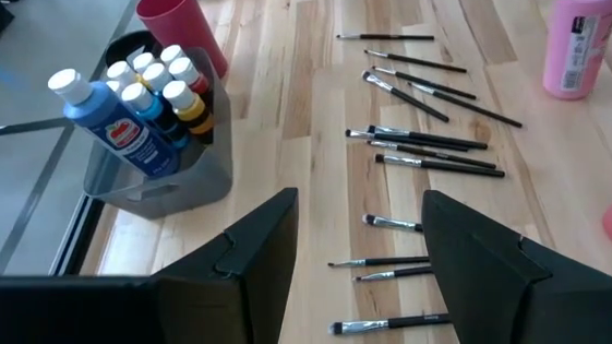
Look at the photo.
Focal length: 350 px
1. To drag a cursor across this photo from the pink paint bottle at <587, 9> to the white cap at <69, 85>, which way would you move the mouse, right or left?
left
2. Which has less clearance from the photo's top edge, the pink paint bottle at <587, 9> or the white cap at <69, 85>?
the pink paint bottle
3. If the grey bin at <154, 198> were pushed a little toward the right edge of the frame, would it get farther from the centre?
no
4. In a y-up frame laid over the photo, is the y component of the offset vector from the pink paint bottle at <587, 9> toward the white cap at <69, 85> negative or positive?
negative
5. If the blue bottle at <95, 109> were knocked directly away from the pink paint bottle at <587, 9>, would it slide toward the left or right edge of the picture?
left
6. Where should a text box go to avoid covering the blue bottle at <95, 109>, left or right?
right
